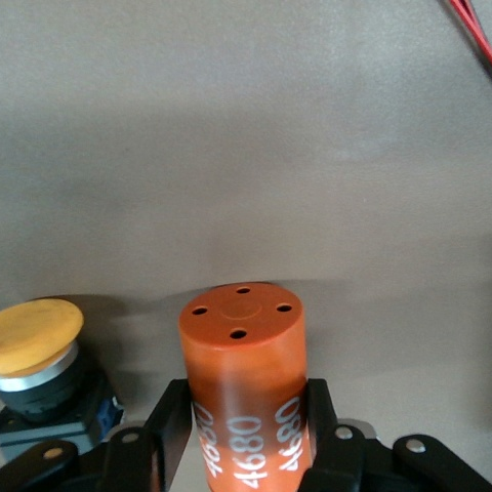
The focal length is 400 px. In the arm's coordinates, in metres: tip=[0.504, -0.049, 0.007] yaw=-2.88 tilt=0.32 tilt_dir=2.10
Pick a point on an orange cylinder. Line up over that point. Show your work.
Orange cylinder: at (245, 382)
Spot straight below the gripper: (249, 400)
Error right in the image: about -0.001 m
Error up in the image: about 0.032 m
Image right, in the arm's axes = (cos(yaw), sin(yaw)) = (cos(-2.88), sin(-2.88)) = (-0.966, -0.259)
Image up, in the arm's axes = (-sin(yaw), cos(yaw)) = (0.259, -0.966)
Move = error right * image right + error up * image up = -0.001 * (-0.966, -0.259) + 0.032 * (0.259, -0.966) = (0.009, -0.031) m
New position = tip + move = (0.504, -0.049) + (0.009, -0.031) = (0.513, -0.080) m
Length of the move = sqrt(0.009^2 + (-0.031)^2) = 0.032 m
Lined up before moving (within 0.02 m)? 0.032 >= 0.02, so no
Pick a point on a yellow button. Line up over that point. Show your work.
Yellow button: at (24, 350)
Spot straight below the gripper: (249, 400)
Error right in the image: about -0.074 m
Error up in the image: about 0.041 m
Image right, in the arm's axes = (cos(yaw), sin(yaw)) = (cos(-2.88), sin(-2.88)) = (-0.966, -0.259)
Image up, in the arm's axes = (-sin(yaw), cos(yaw)) = (0.259, -0.966)
Move = error right * image right + error up * image up = -0.074 * (-0.966, -0.259) + 0.041 * (0.259, -0.966) = (0.082, -0.020) m
New position = tip + move = (0.504, -0.049) + (0.082, -0.020) = (0.586, -0.069) m
Length of the move = sqrt(0.082^2 + (-0.020)^2) = 0.084 m
Lined up before moving (within 0.02 m)? 0.084 >= 0.02, so no
